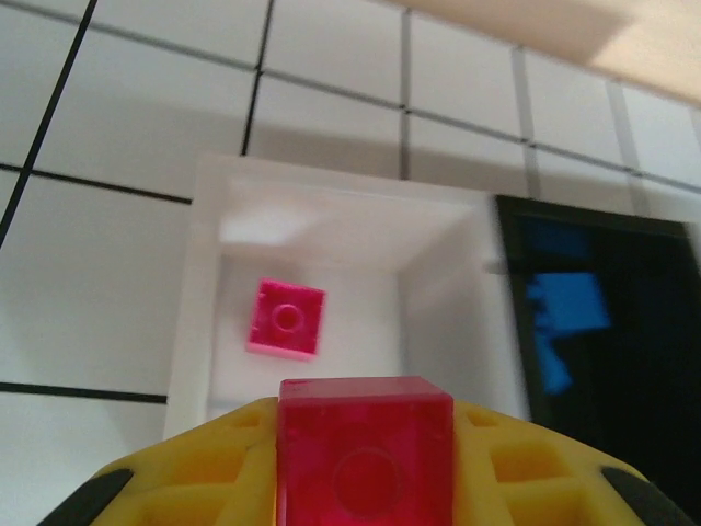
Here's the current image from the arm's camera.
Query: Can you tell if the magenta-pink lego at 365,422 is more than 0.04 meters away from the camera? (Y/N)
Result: Y
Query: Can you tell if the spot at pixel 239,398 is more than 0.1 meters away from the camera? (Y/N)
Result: Y
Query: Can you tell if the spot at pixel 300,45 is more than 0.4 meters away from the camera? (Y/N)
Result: N
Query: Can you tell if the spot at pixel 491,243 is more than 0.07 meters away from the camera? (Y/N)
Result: Y
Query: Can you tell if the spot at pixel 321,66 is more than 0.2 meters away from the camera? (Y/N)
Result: Y
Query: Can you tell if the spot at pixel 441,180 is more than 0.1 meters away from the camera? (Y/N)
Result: Y
